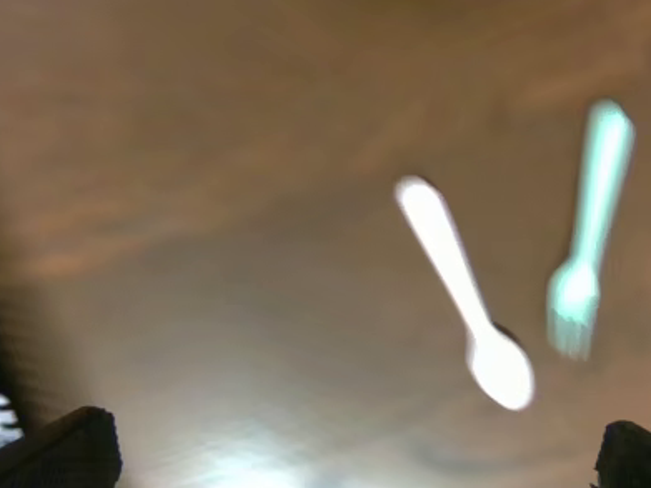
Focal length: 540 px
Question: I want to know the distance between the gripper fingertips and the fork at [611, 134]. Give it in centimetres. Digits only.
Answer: 31.9

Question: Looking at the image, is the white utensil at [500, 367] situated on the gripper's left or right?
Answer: right

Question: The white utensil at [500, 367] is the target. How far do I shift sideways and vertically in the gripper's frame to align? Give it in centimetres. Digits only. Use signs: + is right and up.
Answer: 9.4, -13.8

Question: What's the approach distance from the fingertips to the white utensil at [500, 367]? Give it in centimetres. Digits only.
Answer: 21.9

